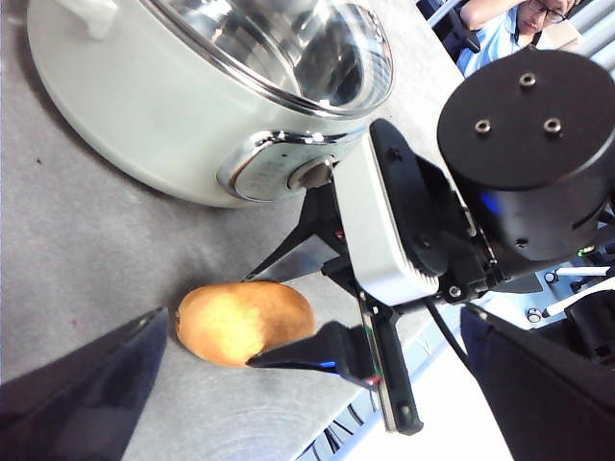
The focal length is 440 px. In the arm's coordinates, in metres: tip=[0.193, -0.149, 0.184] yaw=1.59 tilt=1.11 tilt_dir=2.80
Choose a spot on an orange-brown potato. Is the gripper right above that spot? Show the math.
Orange-brown potato: at (229, 322)
Spot straight below the gripper: (135, 432)
Offset right in the image ≈ 0.025 m
Offset up in the image ≈ 0.052 m
Image right, in the arm's axes = (cos(yaw), sin(yaw)) = (cos(1.59), sin(1.59)) = (-0.019, 1.000)
Image up, in the arm's axes = (-sin(yaw), cos(yaw)) = (-1.000, -0.019)
Move = offset right * image right + offset up * image up = 0.025 * (-0.019, 1.000) + 0.052 * (-1.000, -0.019) = (-0.052, 0.024) m
Target = tip + move = (0.193, -0.149) + (-0.052, 0.024) = (0.141, -0.125) m
Length of the move = sqrt((-0.052)^2 + 0.024^2) = 0.057 m
Lined up (within 0.02 m)? 0.057 >= 0.02, so no
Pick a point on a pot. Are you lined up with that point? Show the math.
Pot: at (209, 98)
Spot straight below the gripper: (135, 432)
Offset right in the image ≈ -0.030 m (measured parallel to the ground, though from here the point appears right of the landing spot)
Offset up in the image ≈ 0.147 m
Image right, in the arm's axes = (cos(yaw), sin(yaw)) = (cos(1.59), sin(1.59)) = (-0.019, 1.000)
Image up, in the arm's axes = (-sin(yaw), cos(yaw)) = (-1.000, -0.019)
Move = offset right * image right + offset up * image up = -0.030 * (-0.019, 1.000) + 0.147 * (-1.000, -0.019) = (-0.146, -0.033) m
Target = tip + move = (0.193, -0.149) + (-0.146, -0.033) = (0.047, -0.182) m
Length of the move = sqrt((-0.146)^2 + (-0.033)^2) = 0.150 m
Lined up (within 0.02 m)? 0.150 >= 0.02, so no
